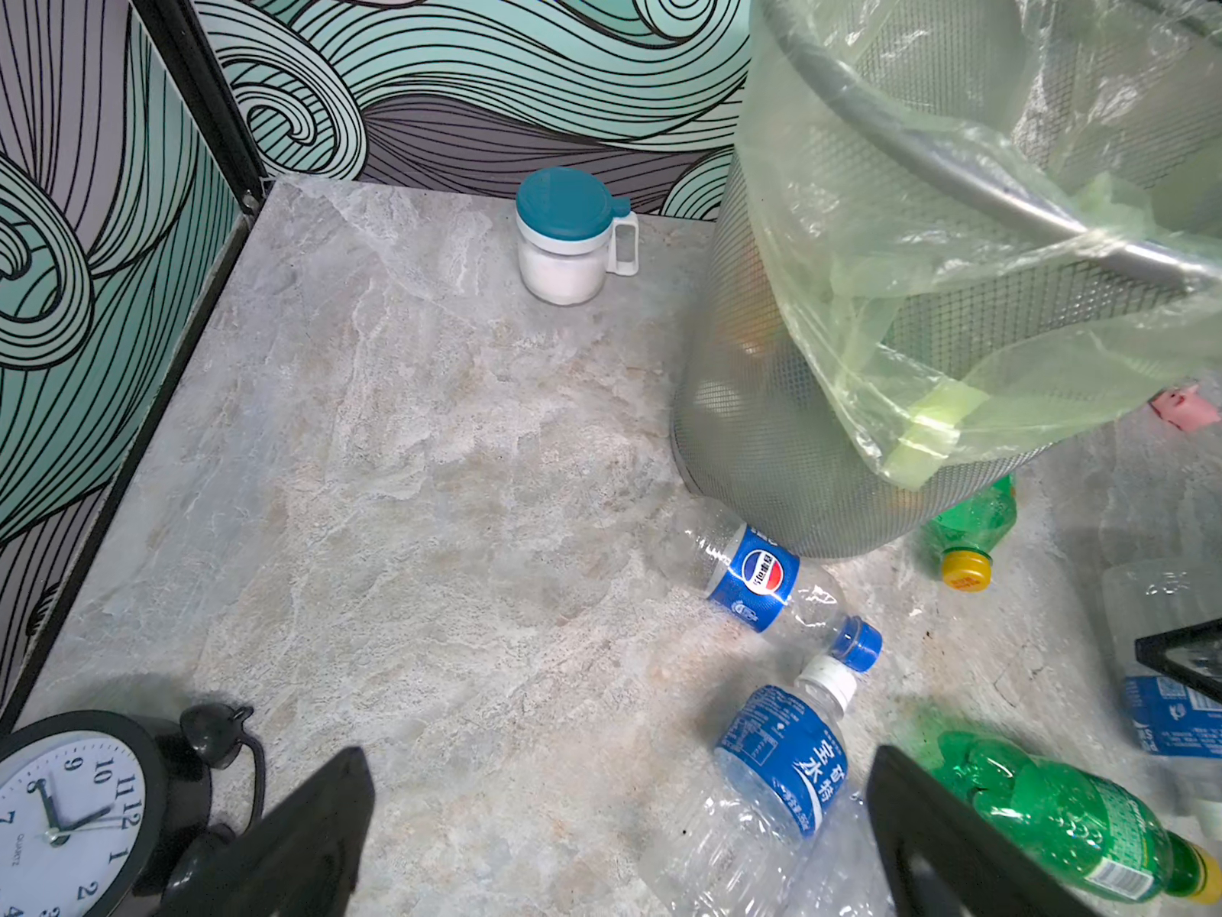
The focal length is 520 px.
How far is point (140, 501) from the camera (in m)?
0.359
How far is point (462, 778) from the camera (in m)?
0.307
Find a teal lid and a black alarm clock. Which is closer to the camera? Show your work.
Teal lid: at (567, 205), depth ≈ 44.0 cm
Black alarm clock: at (68, 826), depth ≈ 25.3 cm
Compare the depths: 25.3 < 44.0
Closer to the camera: black alarm clock
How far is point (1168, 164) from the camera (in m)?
0.268
